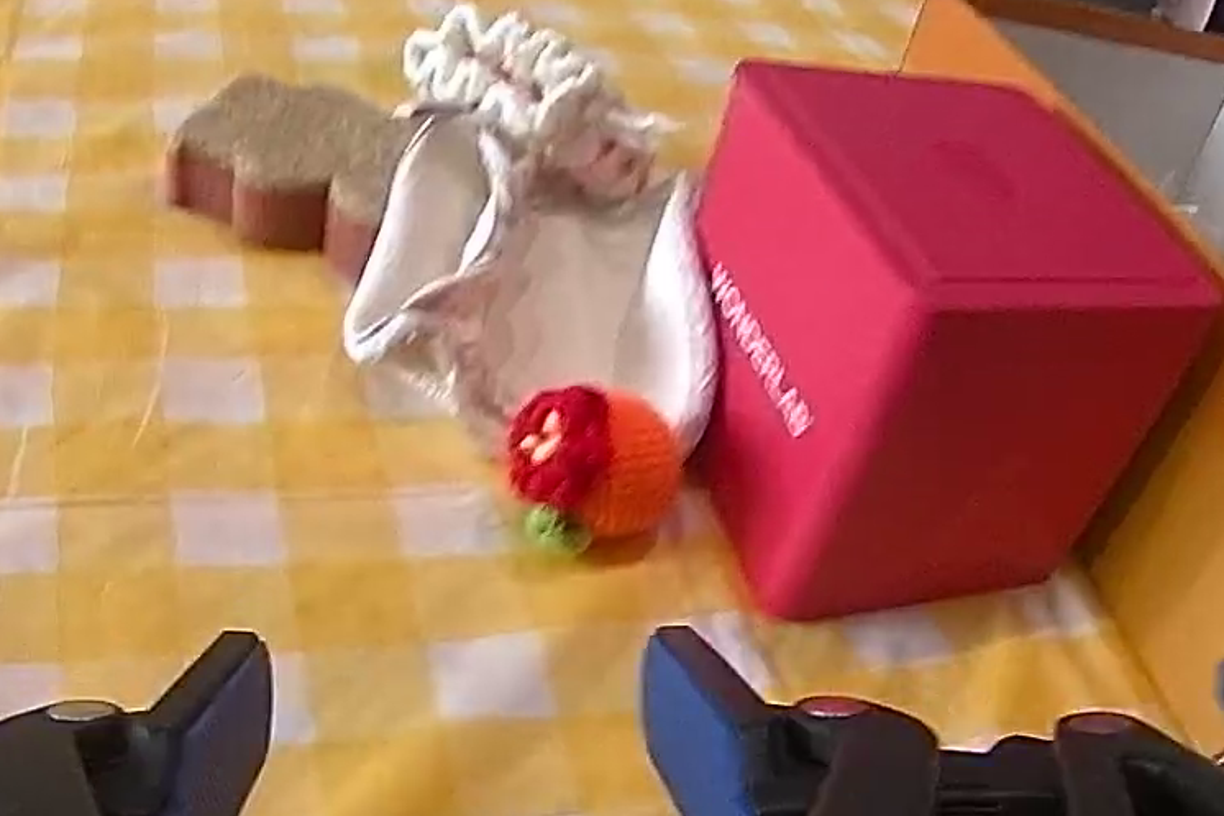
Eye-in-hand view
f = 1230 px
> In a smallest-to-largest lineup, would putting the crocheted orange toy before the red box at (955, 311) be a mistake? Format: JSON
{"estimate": "no"}
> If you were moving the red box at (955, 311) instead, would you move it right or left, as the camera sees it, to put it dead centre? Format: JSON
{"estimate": "left"}
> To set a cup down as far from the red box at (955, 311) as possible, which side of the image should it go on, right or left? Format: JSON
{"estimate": "left"}
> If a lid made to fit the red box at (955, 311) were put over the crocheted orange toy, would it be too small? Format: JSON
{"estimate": "no"}
